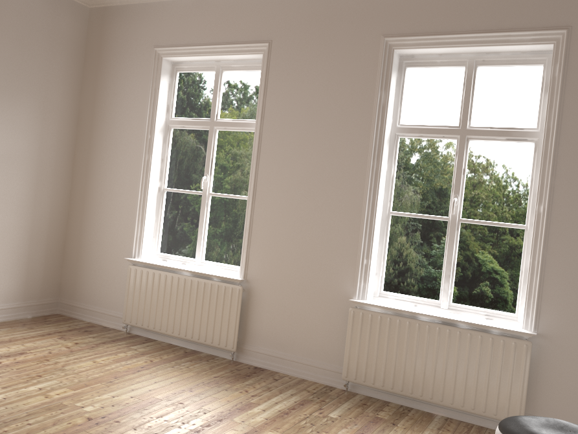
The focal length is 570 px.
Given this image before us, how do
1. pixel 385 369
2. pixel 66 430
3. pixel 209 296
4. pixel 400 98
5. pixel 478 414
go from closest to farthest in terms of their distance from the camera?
pixel 66 430, pixel 478 414, pixel 385 369, pixel 400 98, pixel 209 296

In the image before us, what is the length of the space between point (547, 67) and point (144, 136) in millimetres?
3343

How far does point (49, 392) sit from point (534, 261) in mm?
3158

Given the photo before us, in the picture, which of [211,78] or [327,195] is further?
[211,78]

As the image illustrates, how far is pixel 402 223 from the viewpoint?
4.31 metres

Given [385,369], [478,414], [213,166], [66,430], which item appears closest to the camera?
[66,430]

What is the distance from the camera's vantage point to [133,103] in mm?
5282

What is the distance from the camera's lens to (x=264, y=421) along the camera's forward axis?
3447 mm

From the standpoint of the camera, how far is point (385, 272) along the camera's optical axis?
437 cm

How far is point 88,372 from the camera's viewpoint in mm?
3967

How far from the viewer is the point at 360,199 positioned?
425 cm

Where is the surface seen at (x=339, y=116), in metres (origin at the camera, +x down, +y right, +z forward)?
(-0.76, 0.38, 4.35)

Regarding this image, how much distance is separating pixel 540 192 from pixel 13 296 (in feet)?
14.6

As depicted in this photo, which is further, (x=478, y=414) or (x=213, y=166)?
(x=213, y=166)

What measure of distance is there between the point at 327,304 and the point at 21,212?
2915 mm

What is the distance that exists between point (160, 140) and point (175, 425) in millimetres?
2835

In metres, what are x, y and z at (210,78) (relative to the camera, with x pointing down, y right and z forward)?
(-1.25, -0.71, 5.15)

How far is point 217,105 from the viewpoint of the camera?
5.08 metres

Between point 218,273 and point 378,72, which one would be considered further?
point 218,273

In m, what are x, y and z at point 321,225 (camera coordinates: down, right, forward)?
(0.06, 0.25, 4.39)

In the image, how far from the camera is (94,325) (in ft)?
17.4

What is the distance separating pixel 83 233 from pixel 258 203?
1.96 meters

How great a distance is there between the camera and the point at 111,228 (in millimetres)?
5351
